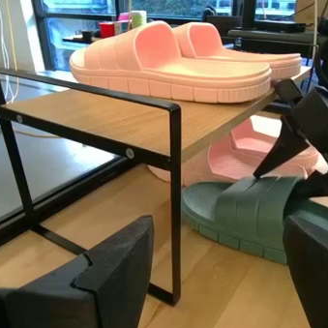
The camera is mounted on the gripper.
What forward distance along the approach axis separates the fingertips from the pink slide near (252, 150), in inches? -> 14.8 inches
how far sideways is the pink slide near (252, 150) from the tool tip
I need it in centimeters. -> 8.2 centimeters to the right
